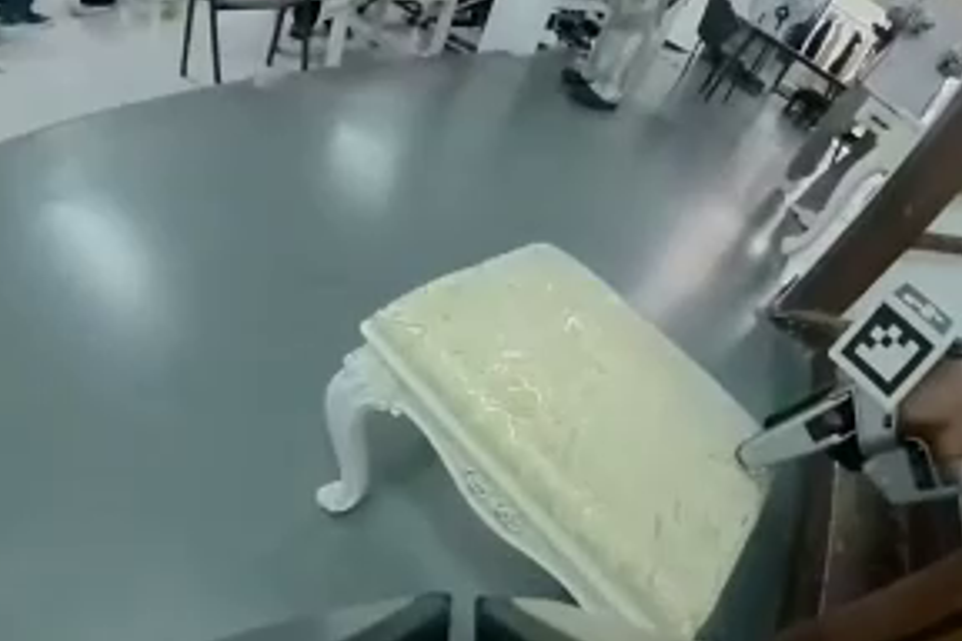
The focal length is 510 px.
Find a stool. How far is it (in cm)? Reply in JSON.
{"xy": [559, 405], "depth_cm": 40.2}
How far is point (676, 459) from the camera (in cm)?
40.0
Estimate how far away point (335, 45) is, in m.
2.159
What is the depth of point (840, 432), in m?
0.371
